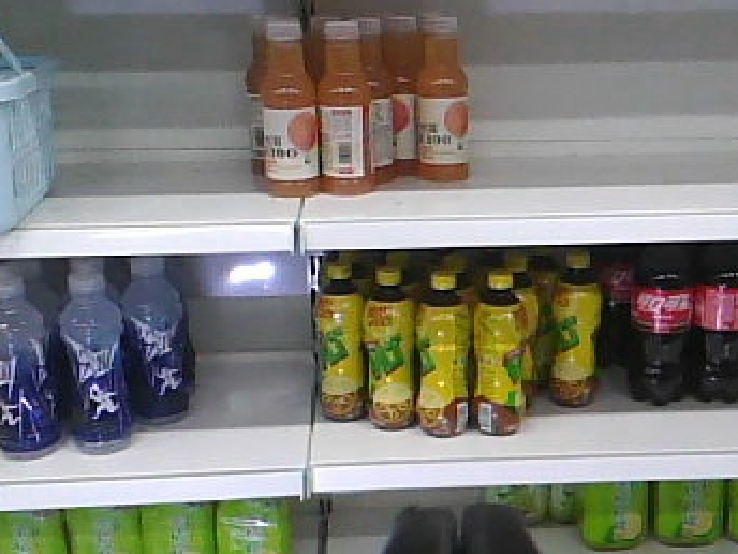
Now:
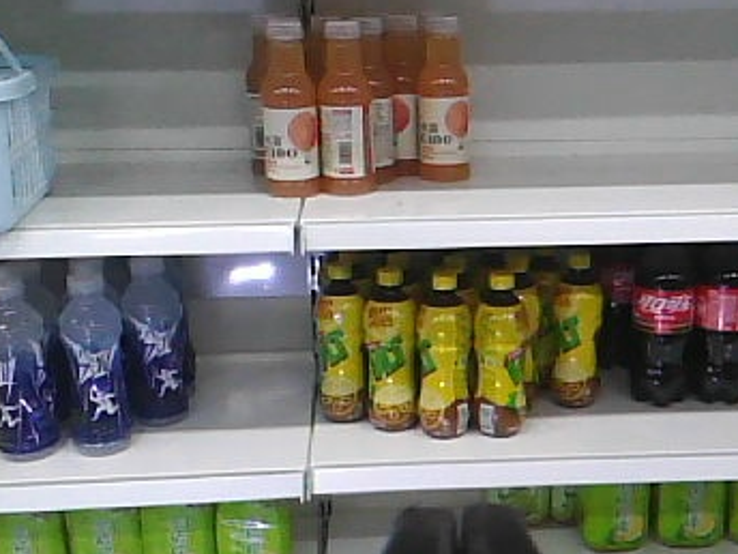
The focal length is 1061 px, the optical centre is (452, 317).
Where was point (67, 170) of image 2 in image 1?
[68, 170]
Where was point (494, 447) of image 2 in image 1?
[493, 446]
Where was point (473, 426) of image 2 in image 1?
[472, 424]
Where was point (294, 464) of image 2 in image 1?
[294, 463]
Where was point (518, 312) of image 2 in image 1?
[516, 311]
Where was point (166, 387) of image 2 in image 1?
[166, 386]
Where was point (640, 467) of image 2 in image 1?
[638, 465]
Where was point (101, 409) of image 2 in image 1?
[102, 407]
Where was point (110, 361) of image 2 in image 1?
[111, 360]
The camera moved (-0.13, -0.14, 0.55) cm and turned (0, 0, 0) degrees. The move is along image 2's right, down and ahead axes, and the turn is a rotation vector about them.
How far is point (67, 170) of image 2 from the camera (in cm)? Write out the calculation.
In image 1: (68, 170)
Lens distortion: small
Without the rotation = (68, 170) rotated by (0, 0, 0) degrees = (68, 170)
Shift in x = 68 - 67 = 1 px, too small to triangulate
Estimated depth ~ 137.8 cm
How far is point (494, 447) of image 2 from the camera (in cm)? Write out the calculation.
In image 1: (493, 446)
Lens distortion: small
Without the rotation = (493, 446) rotated by (0, 0, 0) degrees = (493, 446)
Shift in x = 493 - 494 = -1 px, too small to triangulate
Estimated depth ~ 128.6 cm
